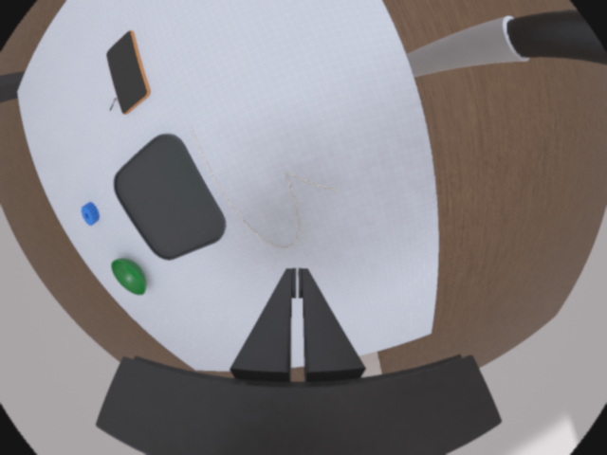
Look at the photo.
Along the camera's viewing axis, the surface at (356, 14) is 185 millimeters out.
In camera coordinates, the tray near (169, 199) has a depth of 321 millimeters.
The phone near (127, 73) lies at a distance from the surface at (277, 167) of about 307 millimeters.
